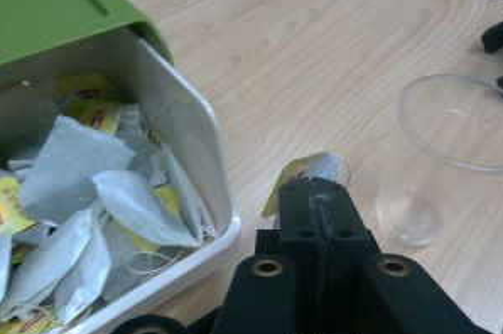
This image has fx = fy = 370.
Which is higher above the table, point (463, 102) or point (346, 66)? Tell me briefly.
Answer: It's point (463, 102).
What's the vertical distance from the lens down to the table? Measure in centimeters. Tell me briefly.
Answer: It's 21.5 cm up.
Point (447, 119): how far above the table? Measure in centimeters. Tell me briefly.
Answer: Its height is 6.9 cm.
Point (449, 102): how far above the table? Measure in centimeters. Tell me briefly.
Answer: It's 7.9 cm up.
